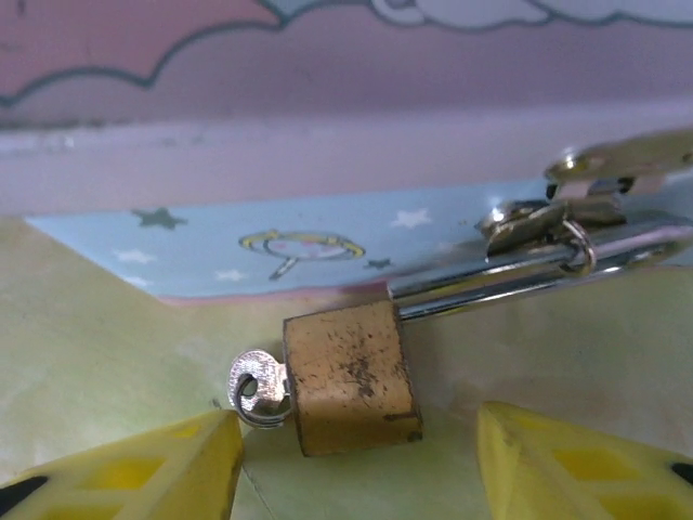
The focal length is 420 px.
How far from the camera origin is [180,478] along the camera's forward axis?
0.063 m

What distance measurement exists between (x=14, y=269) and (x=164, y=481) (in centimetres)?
7.9

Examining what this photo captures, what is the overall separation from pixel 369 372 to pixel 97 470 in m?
0.049

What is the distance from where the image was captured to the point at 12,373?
0.099 metres

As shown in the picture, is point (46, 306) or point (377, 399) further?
point (46, 306)

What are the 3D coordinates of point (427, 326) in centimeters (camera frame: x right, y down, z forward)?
(2.0, 1.7, 10.6)

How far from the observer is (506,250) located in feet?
0.256

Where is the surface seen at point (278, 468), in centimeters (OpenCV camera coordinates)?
(-1.6, 4.7, 9.5)

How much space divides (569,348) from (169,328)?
0.100 meters

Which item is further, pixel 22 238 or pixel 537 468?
pixel 22 238

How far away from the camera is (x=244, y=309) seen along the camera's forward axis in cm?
10.6

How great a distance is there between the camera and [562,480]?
60 mm

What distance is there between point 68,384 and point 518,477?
0.326 ft

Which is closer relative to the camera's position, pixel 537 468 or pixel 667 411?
pixel 537 468

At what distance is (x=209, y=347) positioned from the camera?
103 millimetres

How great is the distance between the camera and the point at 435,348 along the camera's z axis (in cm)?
10.5

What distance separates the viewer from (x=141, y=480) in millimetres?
73

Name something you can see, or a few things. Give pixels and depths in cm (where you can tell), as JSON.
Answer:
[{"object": "padlock", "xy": [352, 373], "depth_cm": 8.5}, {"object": "tin", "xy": [249, 249]}, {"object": "key", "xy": [258, 388], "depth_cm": 9.5}]
